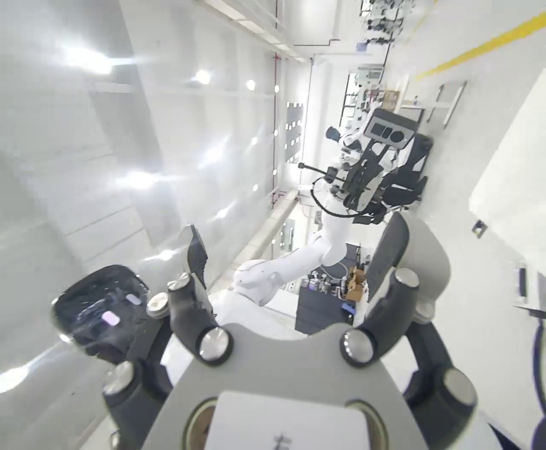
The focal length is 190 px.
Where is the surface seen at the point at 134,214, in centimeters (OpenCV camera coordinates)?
(-402.0, 9.4, 491.4)

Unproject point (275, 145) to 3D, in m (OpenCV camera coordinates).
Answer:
(-0.723, -3.362, 9.766)

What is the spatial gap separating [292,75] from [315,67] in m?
1.13

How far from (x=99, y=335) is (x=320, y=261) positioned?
0.59 m

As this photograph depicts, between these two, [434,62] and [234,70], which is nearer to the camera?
[434,62]

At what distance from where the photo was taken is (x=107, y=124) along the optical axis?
417.9cm

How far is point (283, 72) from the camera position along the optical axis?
9.11 metres

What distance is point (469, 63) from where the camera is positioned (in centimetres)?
205.8

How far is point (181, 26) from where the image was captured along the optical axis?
4.96m

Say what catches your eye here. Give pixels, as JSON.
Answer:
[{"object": "zip tie", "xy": [313, 169]}]

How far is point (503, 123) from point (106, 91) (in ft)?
21.07

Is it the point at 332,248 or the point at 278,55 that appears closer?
the point at 332,248

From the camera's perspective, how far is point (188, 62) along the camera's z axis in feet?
17.27

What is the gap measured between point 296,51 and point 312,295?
9.76 meters

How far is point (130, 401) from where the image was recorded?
51 mm

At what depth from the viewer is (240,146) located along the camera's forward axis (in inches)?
294.55

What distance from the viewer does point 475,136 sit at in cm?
172.2

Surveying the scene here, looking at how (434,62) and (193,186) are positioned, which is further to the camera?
(193,186)
